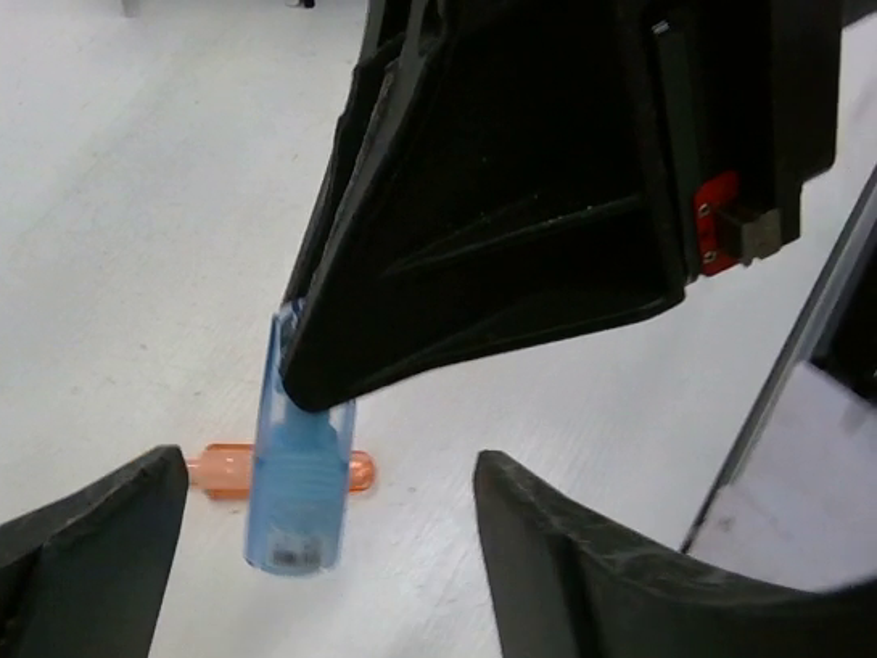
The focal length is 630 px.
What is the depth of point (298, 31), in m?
0.394
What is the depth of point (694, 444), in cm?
34.7
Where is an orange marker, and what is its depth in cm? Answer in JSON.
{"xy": [221, 470], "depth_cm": 30.6}
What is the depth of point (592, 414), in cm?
34.6
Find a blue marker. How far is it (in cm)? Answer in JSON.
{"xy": [303, 449], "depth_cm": 15.4}
